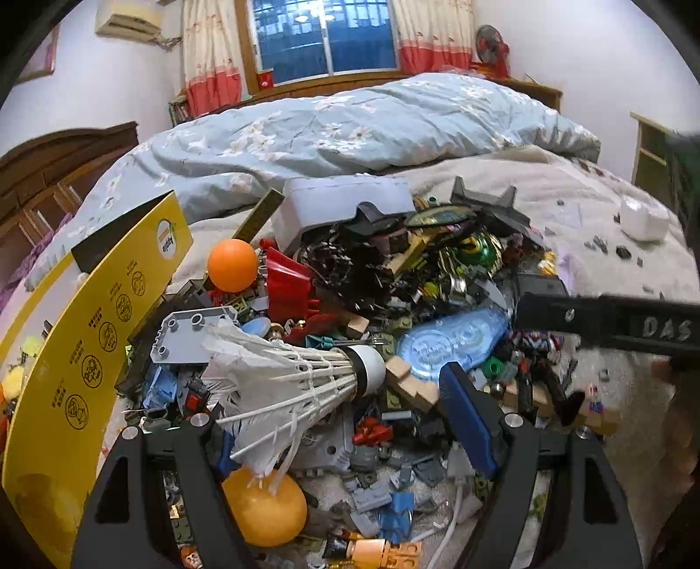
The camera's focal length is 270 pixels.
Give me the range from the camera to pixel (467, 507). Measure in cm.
Depth: 8.5 cm.
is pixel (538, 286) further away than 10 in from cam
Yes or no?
No.
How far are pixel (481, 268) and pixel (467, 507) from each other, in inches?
I get 6.1 in.
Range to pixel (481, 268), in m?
I'd estimate 0.179 m.
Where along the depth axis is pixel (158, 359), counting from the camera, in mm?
140 mm or so.
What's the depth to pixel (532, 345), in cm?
Looks like 13.6 cm.
